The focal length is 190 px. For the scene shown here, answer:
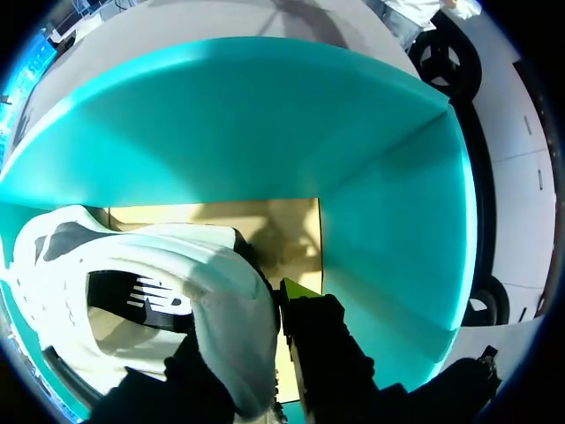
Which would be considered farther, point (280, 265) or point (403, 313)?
point (280, 265)

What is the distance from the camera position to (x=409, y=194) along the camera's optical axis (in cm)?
6.1

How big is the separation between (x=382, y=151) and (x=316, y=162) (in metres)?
0.032

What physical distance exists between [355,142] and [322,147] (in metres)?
0.013

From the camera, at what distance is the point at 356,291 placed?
0.105 metres

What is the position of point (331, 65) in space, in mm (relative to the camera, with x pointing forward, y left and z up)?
(29, -11, 30)

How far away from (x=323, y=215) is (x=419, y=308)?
4.45 inches

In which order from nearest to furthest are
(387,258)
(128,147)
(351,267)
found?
(128,147)
(387,258)
(351,267)

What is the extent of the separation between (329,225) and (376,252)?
0.060 metres

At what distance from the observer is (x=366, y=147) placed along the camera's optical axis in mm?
68

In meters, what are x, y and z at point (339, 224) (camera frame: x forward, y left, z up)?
(0.129, -0.045, -0.010)

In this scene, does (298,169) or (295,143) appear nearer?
(295,143)

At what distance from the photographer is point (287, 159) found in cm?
7.8

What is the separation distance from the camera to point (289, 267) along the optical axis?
16.0 centimetres

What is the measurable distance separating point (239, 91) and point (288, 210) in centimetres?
13.0

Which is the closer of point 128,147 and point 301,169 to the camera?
point 128,147

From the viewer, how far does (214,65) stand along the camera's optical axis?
0.027 m

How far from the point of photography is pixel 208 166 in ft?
0.257

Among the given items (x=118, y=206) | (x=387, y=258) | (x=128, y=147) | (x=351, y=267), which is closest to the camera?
(x=128, y=147)

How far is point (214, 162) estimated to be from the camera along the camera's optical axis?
76 millimetres

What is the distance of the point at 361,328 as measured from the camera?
9.5cm

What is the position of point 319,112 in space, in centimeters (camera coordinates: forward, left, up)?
(4.6, -1.2, 2.7)

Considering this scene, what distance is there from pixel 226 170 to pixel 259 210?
0.074 metres
